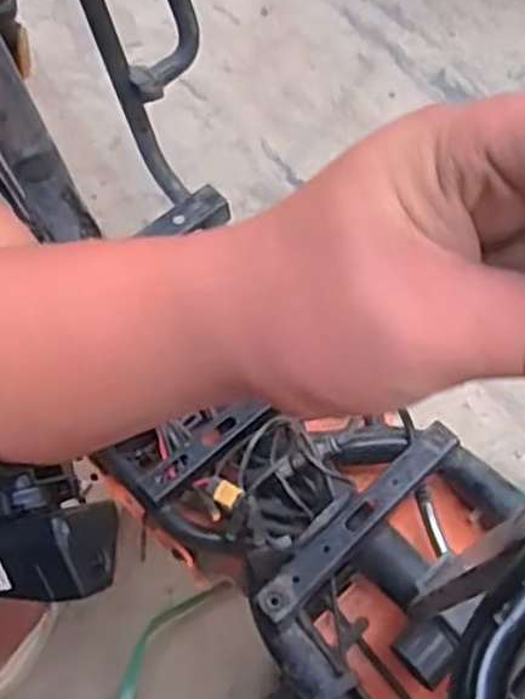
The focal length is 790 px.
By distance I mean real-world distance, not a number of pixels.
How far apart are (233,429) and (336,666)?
18.4cm

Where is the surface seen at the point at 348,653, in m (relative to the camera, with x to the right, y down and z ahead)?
(0.065, 0.226, 0.591)

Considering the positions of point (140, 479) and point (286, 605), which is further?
point (140, 479)

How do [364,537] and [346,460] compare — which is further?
[346,460]

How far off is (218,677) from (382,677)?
0.269 m

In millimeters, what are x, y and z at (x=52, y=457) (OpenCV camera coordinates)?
(-68, 35, 267)

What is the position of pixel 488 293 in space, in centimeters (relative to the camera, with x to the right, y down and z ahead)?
(5.3, -1.3, 18.1)

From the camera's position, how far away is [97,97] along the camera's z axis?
1132 millimetres

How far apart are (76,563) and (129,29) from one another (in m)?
1.022

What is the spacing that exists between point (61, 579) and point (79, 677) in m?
0.577

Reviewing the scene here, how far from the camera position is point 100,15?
2.069 ft

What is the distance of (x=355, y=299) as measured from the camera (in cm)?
18.2

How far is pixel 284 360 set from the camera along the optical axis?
202 millimetres

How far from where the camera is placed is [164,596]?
81.2cm

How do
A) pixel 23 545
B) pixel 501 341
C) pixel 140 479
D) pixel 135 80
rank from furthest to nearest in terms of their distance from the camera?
1. pixel 135 80
2. pixel 140 479
3. pixel 23 545
4. pixel 501 341

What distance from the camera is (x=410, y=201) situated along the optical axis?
0.599 feet

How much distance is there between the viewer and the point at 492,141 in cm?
17.0

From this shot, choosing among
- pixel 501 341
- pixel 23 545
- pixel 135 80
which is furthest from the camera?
pixel 135 80

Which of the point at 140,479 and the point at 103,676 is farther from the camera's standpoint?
the point at 103,676

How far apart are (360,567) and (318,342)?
0.445m

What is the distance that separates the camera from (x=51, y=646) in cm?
80.4

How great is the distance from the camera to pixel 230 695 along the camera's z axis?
796 millimetres

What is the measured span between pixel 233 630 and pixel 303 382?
0.675 metres
